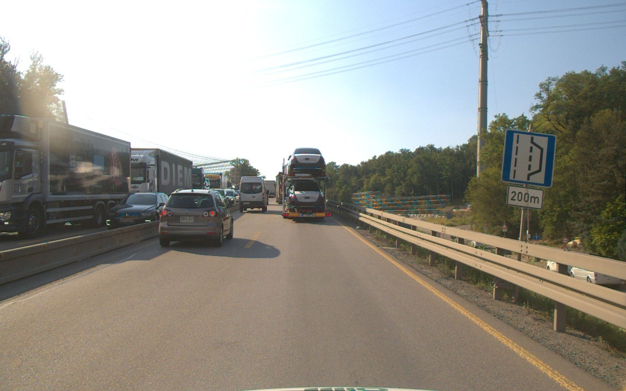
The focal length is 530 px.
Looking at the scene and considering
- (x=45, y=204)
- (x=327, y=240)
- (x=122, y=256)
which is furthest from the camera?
(x=45, y=204)

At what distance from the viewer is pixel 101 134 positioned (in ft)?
73.4

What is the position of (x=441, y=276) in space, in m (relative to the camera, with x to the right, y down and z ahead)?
(2.43, 1.59, 10.37)

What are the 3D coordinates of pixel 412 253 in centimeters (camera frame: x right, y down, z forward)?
(261, 160, 1449)

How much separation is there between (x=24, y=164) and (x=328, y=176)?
16272 millimetres

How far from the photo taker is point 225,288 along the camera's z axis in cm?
853

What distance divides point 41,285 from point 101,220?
1487cm

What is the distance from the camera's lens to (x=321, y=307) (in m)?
7.23

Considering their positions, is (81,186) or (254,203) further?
(254,203)

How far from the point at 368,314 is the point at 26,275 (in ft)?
20.1

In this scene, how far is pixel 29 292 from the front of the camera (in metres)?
8.05

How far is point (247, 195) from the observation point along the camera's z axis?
39114 mm

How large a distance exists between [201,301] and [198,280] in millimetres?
1962

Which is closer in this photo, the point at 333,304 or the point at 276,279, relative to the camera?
the point at 333,304

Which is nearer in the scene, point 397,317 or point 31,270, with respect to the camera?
point 397,317

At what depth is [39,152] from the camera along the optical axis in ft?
56.4

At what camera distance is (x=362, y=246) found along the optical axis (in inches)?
613

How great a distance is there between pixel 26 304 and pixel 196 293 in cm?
231

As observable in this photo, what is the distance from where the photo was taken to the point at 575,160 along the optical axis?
7199 centimetres

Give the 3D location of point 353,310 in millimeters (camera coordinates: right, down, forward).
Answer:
(469, 1492, 7009)

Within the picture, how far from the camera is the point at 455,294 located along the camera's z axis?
8.31m

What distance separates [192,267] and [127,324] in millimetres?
4646

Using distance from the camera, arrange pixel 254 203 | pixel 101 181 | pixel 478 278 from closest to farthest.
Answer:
pixel 478 278, pixel 101 181, pixel 254 203
